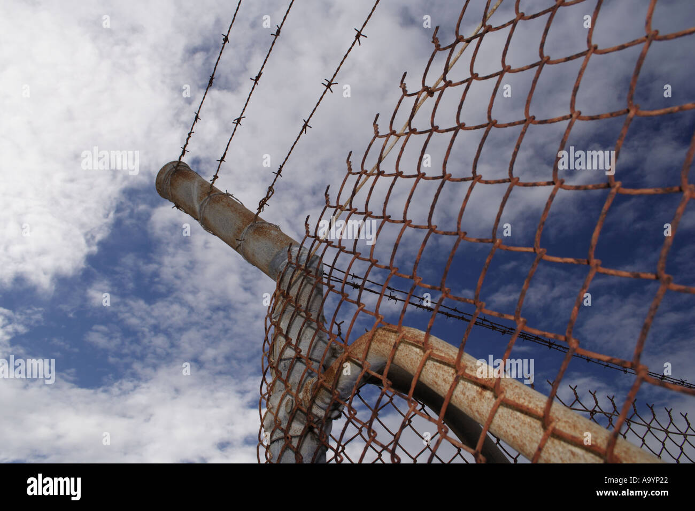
The depth of the rusty metal pipe at (463, 396) is 19 inches.
In this image, the depth of the surface at (532, 434) is roughly 17 inches.
Relative to the camera, the surface at (314, 435) sits at a depth of 29 inches.
By my estimate, the surface at (402, 348) is 23 inches from the camera.
Seen from the camera, the surface at (345, 371) lies at a depth of 26 inches.
